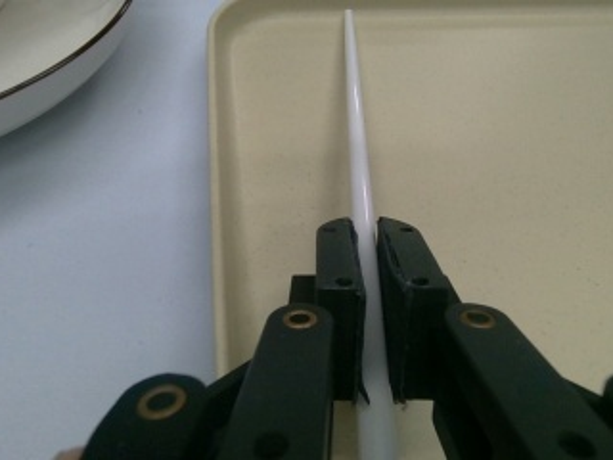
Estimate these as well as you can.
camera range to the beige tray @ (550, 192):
14.0 cm
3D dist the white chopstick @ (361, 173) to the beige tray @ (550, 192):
6.8 cm
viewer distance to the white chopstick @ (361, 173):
13.3 cm
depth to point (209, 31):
16.5 cm
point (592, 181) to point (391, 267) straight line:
10.9 cm
